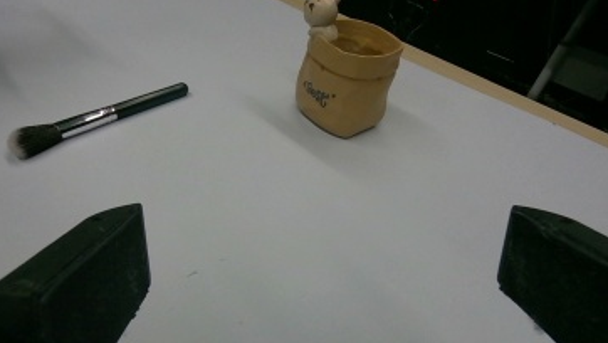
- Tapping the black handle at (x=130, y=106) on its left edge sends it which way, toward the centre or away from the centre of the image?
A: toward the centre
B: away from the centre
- A: toward the centre
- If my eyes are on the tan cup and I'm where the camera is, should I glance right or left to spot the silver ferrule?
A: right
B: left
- B: left
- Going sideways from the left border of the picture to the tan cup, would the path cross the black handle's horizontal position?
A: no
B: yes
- B: yes
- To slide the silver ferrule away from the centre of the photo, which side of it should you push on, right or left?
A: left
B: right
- B: right
